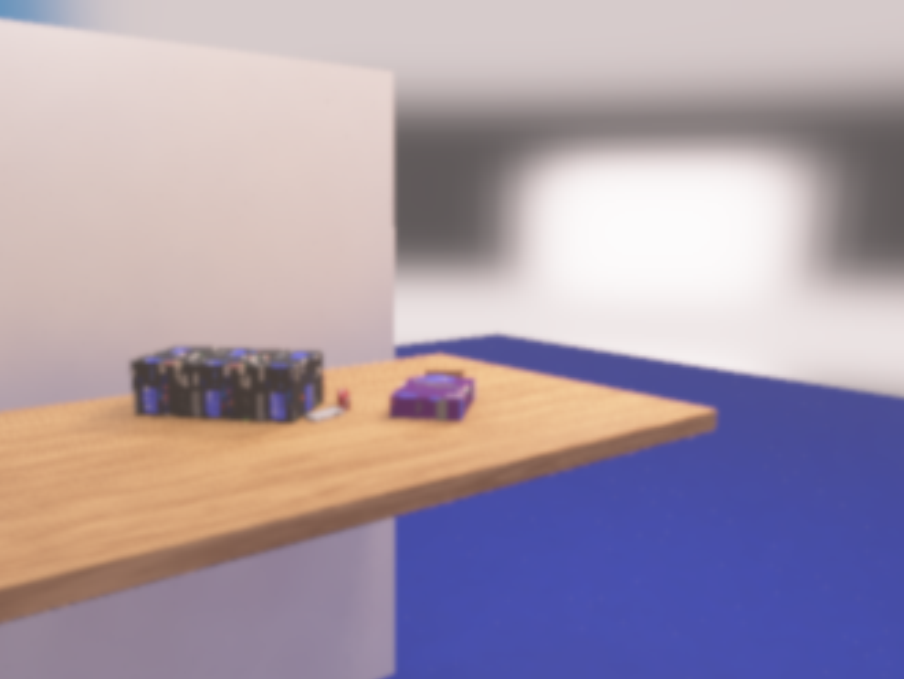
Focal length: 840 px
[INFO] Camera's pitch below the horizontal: 8 degrees
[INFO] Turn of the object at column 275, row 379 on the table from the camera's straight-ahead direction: 81 degrees
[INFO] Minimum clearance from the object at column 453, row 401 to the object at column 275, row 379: 11.1cm
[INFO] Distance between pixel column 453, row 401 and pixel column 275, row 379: 23.1cm
